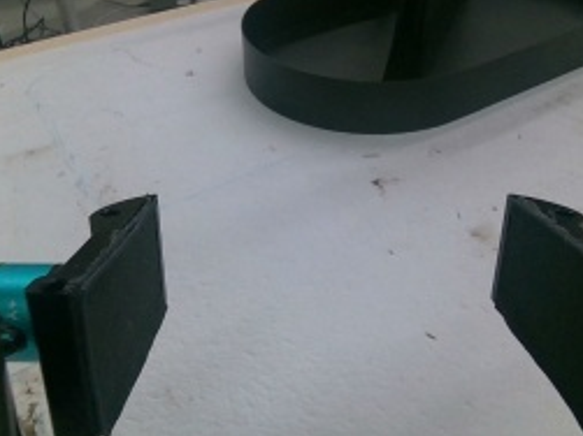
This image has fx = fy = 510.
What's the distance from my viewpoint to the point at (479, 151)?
It's about 25.2 cm away.
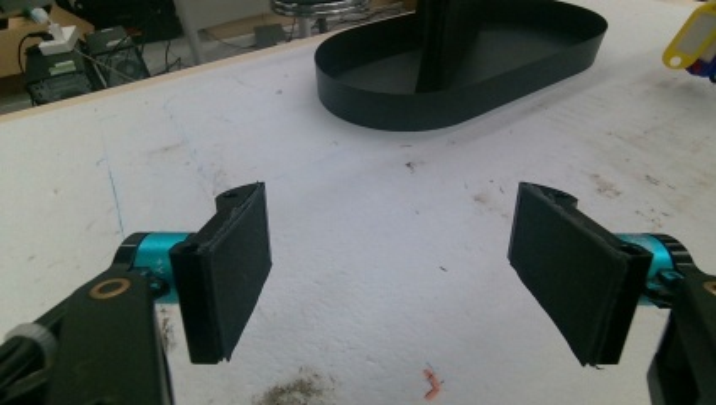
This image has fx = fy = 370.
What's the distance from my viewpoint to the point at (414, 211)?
It's about 20.9 cm away.
